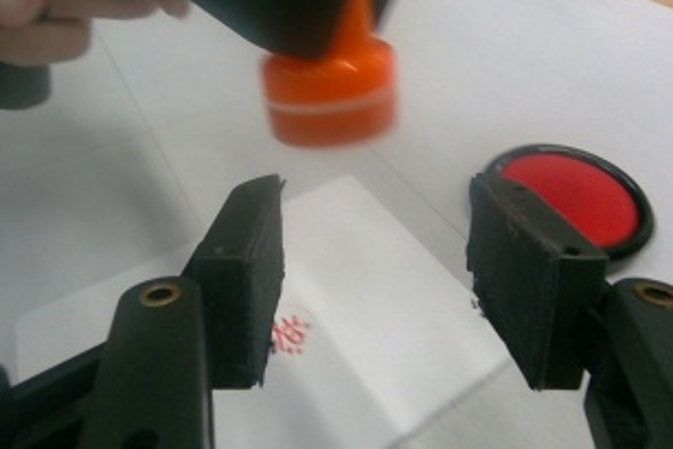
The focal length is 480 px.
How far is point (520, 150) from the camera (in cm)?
22.0
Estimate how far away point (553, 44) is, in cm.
32.1
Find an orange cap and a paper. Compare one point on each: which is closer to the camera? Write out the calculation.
Orange cap: at (329, 95), depth ≈ 8.3 cm
Paper: at (389, 344), depth ≈ 16.3 cm
Comparison: 8.3 < 16.3
Closer to the camera: orange cap
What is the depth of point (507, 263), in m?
0.083
